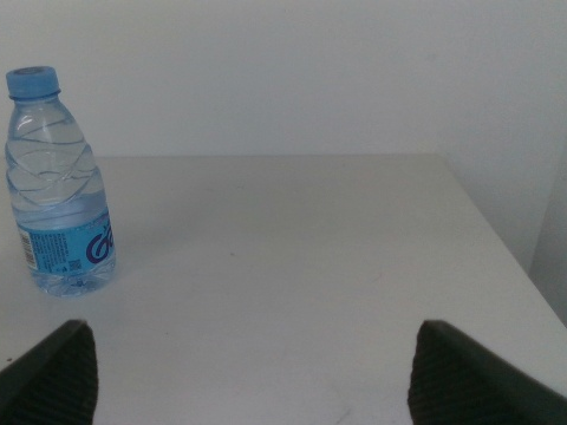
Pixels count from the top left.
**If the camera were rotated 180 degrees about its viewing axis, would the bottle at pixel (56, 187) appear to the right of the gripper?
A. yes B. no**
A

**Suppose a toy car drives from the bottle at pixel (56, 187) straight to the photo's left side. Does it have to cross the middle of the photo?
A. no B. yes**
A

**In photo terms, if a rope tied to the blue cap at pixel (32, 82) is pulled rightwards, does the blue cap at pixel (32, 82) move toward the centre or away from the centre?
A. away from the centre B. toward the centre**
B

